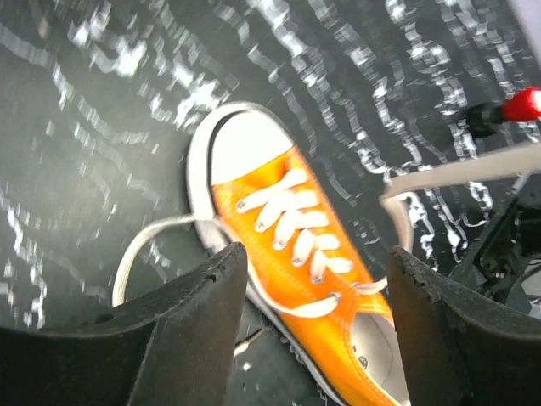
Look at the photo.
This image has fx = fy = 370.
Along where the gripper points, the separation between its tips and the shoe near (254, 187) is 7.9cm.
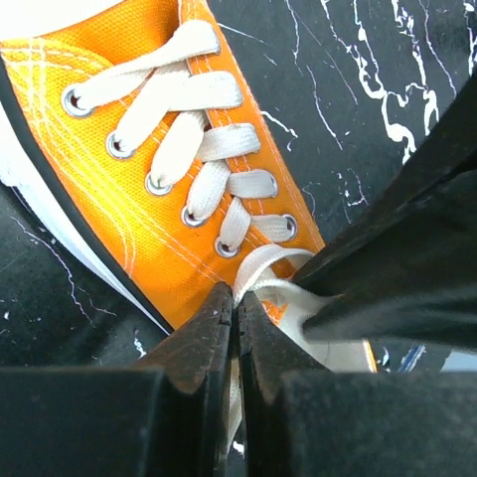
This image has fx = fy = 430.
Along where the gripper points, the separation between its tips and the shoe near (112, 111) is 2.8cm.
